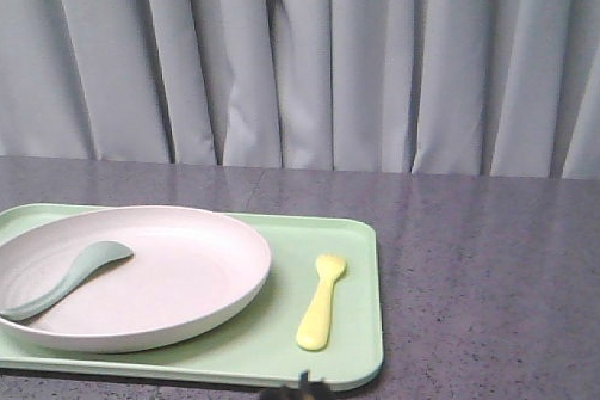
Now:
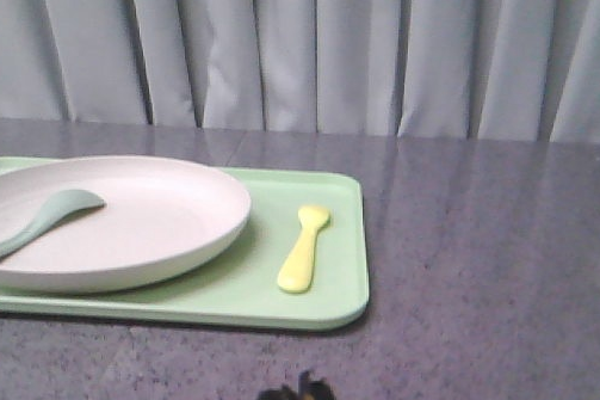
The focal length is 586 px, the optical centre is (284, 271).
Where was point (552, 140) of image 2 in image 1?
[564, 178]
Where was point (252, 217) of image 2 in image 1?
[272, 269]
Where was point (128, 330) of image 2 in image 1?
[157, 390]
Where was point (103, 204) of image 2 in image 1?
[131, 255]
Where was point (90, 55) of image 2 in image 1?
[115, 97]
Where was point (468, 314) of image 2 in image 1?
[478, 374]
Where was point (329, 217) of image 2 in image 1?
[346, 267]
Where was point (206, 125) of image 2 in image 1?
[227, 164]
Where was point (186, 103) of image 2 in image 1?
[207, 142]
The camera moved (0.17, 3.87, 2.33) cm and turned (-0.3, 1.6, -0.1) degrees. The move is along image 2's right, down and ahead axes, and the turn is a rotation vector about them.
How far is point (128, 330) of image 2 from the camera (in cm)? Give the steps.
Match in image 1: (157, 390)
Lens distortion: small
Without the rotation = (157, 390) rotated by (0.3, -1.6, 0.1) degrees = (140, 387)
Parallax in y = 387 - 330 = 57 px
Pixels from centre = 387 - 271 = 116 px
Depth = (focal length * move down - pixels from centre * move ahead) / parallax = (586 * 3.87 - 116 * 2.33) / 57 = (2267.82 - 270.28) / 57 = 1997.54 / 57 = 35.0 cm
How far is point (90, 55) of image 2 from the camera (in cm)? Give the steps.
Match in image 1: (115, 97)
Lens distortion: small
Without the rotation = (115, 97) rotated by (0.3, -1.6, 0.1) degrees = (97, 92)
Parallax in y = 92 - 55 = 37 px
Pixels from centre = 92 - 271 = -179 px
Depth = (focal length * move down - pixels from centre * move ahead) / parallax = (586 * 3.87 - (-179) * 2.33) / 37 = (2267.82 - (-417.07)) / 37 = 2684.89 / 37 = 72.6 cm
